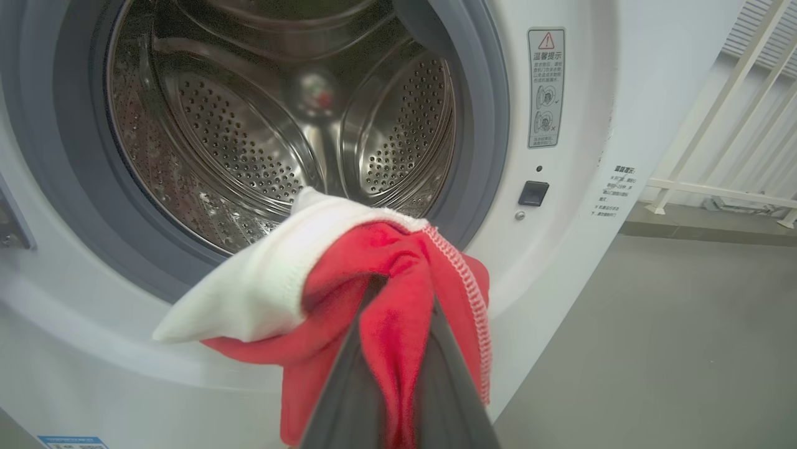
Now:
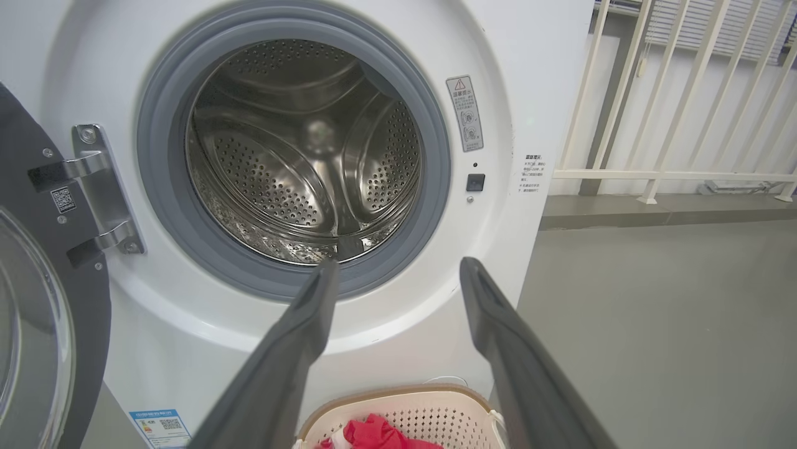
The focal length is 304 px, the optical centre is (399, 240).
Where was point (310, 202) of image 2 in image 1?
[296, 175]
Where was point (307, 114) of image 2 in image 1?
[302, 62]
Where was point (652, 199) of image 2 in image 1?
[661, 209]
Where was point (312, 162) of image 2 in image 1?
[303, 126]
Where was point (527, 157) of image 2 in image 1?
[616, 169]
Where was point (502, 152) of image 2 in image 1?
[582, 156]
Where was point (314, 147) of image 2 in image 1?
[306, 107]
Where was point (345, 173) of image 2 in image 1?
[342, 145]
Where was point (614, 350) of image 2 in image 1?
[616, 377]
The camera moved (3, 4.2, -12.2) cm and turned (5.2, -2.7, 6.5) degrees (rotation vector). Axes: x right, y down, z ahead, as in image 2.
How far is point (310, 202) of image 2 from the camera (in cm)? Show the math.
In image 1: (296, 175)
Lens distortion: small
Without the rotation = (296, 175) rotated by (-5.2, 2.7, -6.5) degrees = (308, 215)
Parallax in y = 215 - 202 = 13 px
Pixels from centre = 215 - 240 = -25 px
Depth = (focal length * move down - pixels from centre * move ahead) / parallax = (304 * 4.2 - (-25) * (-12.2)) / 13 = (1276.8 - 305) / 13 = 971.8 / 13 = 74.8 cm
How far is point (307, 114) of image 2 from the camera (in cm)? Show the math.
In image 1: (302, 62)
Lens distortion: small
Without the rotation = (302, 62) rotated by (-5.2, 2.7, -6.5) degrees = (305, 110)
Parallax in y = 110 - 114 = -4 px, too small to triangulate
Estimated depth ~ 65.7 cm
